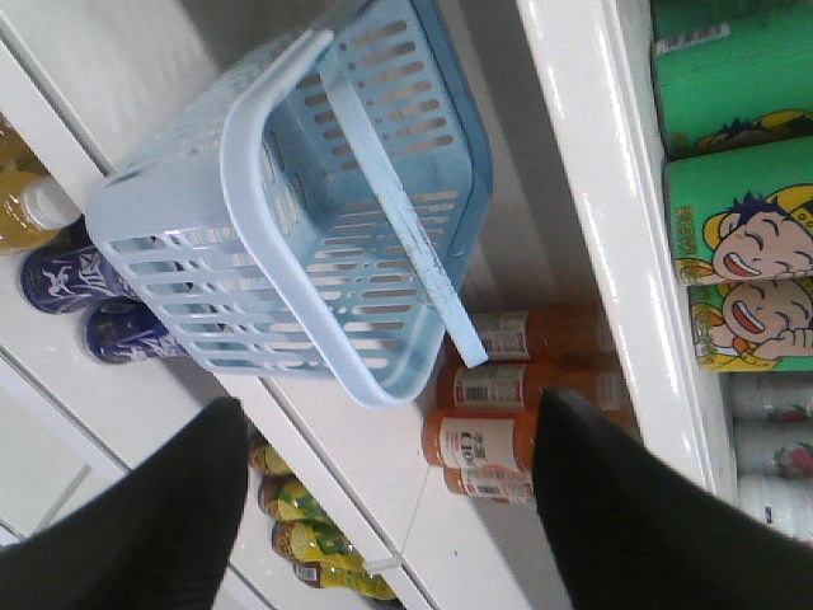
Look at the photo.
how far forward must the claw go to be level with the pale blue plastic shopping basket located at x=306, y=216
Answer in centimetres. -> 43.0 cm
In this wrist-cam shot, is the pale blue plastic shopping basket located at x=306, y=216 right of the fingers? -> No
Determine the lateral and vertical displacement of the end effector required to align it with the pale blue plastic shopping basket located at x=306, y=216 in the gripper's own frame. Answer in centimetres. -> Left 6.6 cm / down 7.8 cm
